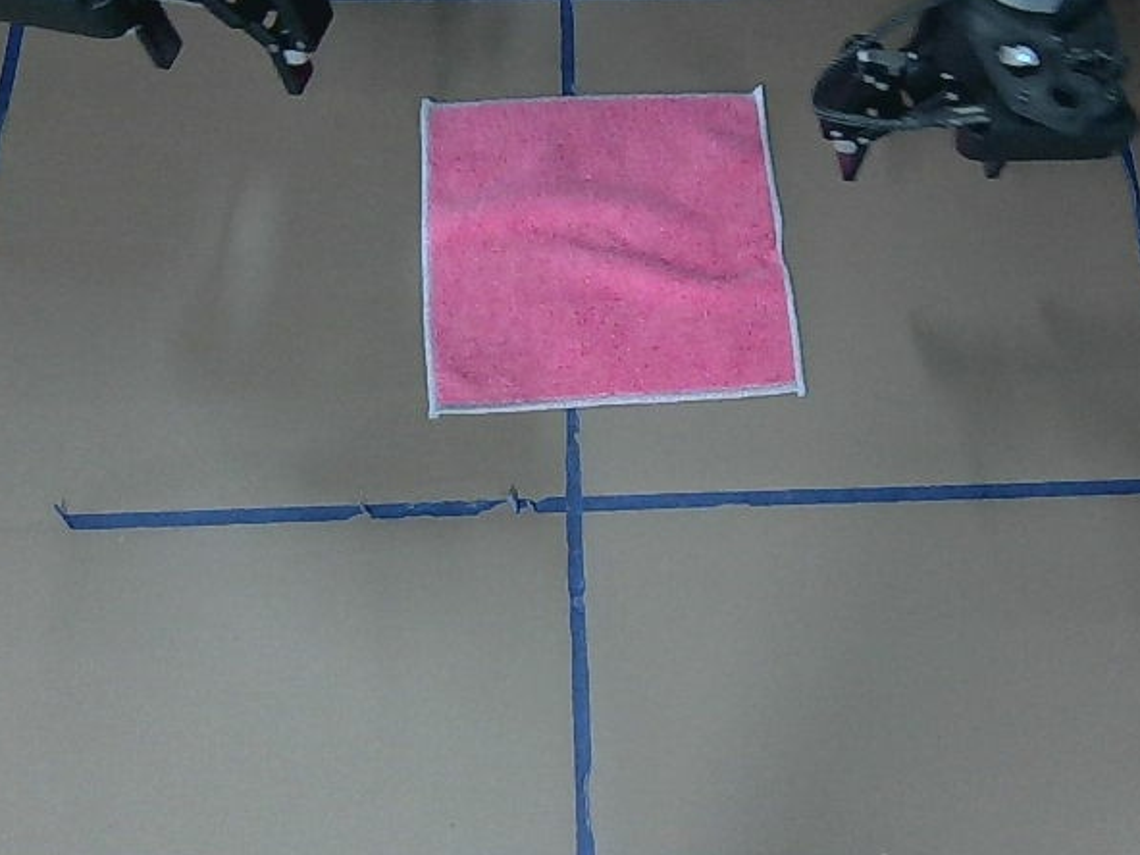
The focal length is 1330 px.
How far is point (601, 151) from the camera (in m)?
0.932
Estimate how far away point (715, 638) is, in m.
0.808
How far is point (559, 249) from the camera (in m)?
0.899
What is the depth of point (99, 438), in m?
0.840
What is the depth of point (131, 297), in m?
0.879
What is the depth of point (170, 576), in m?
0.808
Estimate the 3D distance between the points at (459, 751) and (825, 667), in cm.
22.2
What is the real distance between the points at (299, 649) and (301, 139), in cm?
35.6
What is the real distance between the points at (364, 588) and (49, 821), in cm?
21.3
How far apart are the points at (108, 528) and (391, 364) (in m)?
0.199
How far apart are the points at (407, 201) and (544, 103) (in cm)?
12.2
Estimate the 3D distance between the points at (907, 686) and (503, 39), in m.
0.533
